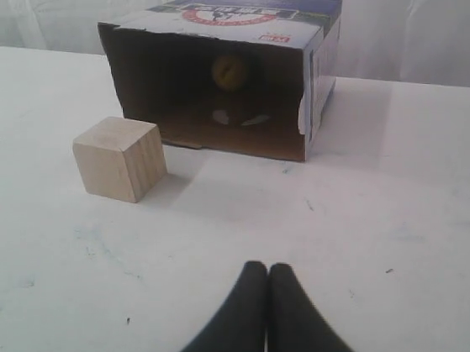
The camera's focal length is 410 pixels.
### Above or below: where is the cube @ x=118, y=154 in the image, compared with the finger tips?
above

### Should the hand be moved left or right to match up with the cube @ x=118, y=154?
left

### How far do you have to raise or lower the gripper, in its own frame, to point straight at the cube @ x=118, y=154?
down by 3.9 centimetres

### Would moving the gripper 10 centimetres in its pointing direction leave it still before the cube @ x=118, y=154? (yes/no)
yes

